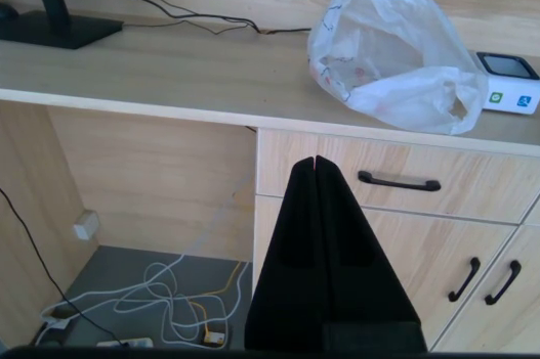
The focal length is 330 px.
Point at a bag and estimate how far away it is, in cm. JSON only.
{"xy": [391, 63], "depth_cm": 65.8}
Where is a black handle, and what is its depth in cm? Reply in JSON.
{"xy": [453, 296], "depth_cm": 71.1}
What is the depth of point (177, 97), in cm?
49.2
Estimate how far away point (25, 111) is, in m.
1.002
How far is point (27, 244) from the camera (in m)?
1.086
